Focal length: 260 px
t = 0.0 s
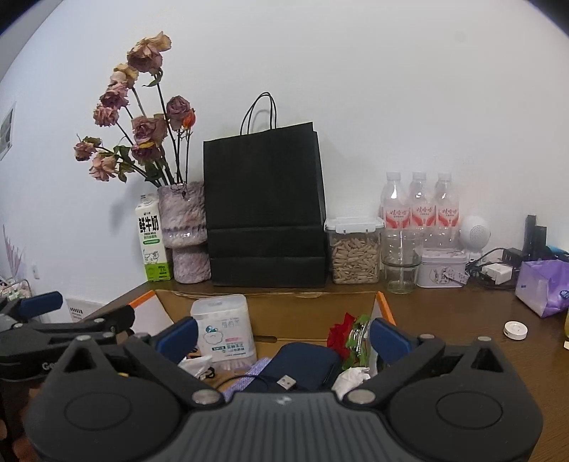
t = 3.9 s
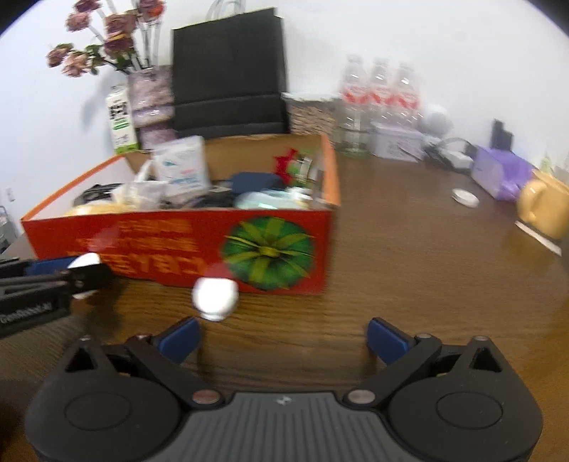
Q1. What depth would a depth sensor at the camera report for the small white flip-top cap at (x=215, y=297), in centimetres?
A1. The camera is 17.6 centimeters from the small white flip-top cap at (x=215, y=297).

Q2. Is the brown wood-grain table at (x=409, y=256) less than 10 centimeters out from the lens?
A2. Nope.

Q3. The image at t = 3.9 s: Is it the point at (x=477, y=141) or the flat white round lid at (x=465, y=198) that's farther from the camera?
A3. The more distant is the point at (x=477, y=141).

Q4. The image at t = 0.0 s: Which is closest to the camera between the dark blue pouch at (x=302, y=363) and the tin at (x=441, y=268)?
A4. The dark blue pouch is closer.

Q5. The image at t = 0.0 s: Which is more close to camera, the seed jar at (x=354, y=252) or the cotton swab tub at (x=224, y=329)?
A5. The closer one is the cotton swab tub.

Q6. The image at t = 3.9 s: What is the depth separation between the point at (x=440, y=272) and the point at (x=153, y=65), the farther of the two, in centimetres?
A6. Close to 24.0 centimeters.

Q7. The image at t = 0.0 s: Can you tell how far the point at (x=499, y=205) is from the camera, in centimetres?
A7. 50.2 centimeters or so.

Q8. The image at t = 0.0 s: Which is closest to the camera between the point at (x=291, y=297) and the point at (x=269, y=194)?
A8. The point at (x=291, y=297) is nearer.

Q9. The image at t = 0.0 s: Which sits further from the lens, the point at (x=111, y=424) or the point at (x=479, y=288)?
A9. The point at (x=479, y=288) lies farther out.

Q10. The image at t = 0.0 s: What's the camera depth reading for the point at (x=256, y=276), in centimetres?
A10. Its depth is about 56.9 centimeters.

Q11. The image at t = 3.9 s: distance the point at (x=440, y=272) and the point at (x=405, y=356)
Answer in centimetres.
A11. About 16.7 centimeters, straight-line.

